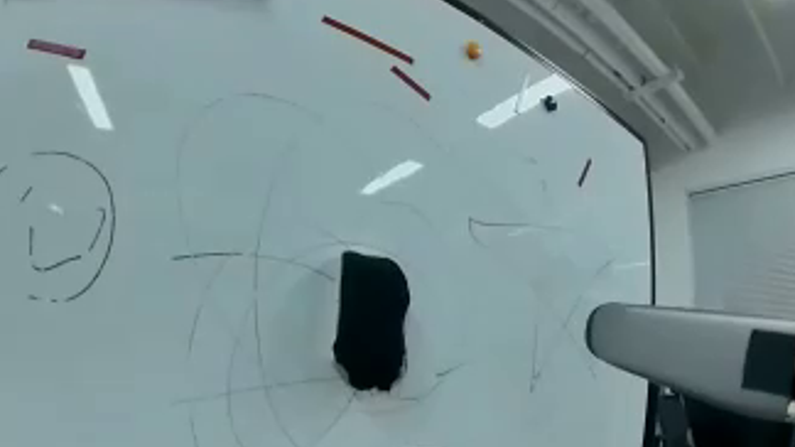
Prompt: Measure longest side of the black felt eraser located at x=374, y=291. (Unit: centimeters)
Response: Roughly 13.1 cm at its longest.

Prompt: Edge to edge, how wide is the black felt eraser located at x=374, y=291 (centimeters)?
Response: About 6.4 cm across.

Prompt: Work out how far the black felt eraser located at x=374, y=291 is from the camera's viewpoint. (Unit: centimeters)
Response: 36.0 cm from the camera.

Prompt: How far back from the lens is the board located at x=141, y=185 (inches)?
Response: 11.3 in.

